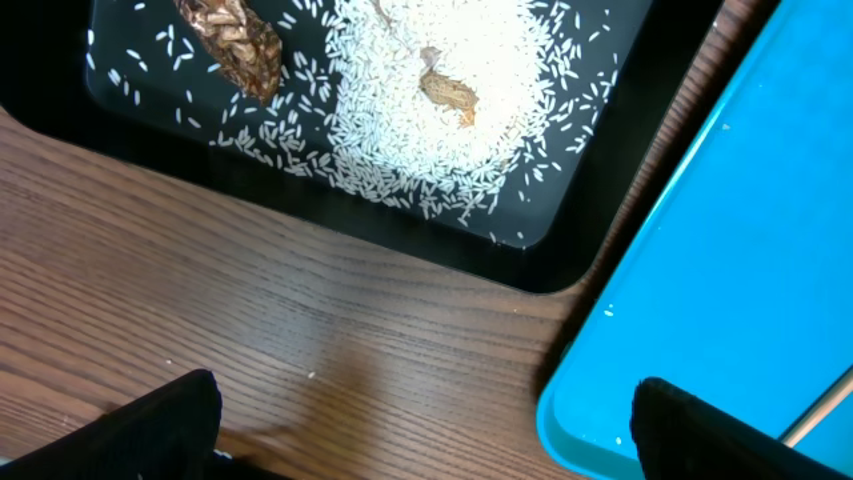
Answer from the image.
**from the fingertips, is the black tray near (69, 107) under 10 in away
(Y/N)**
Y.

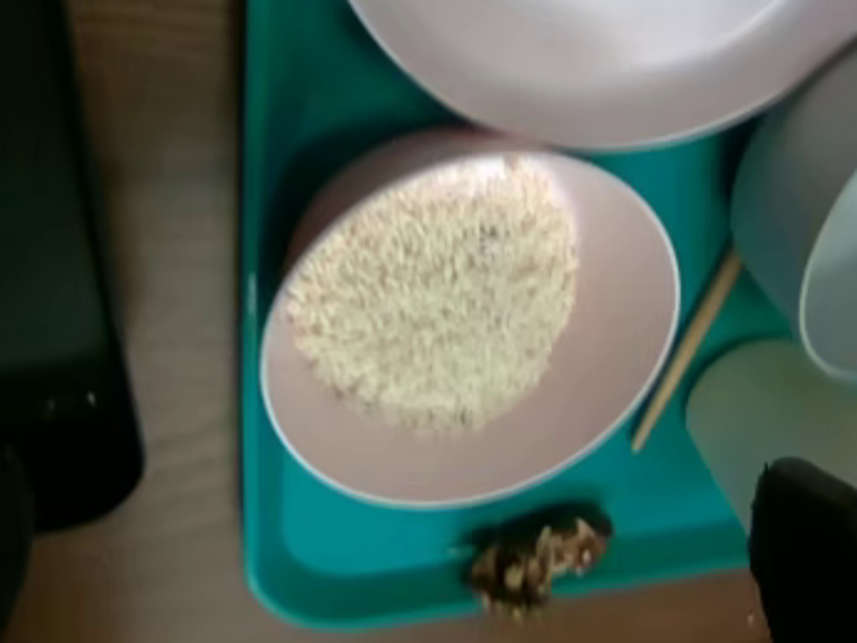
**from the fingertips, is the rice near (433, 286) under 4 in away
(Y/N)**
N.

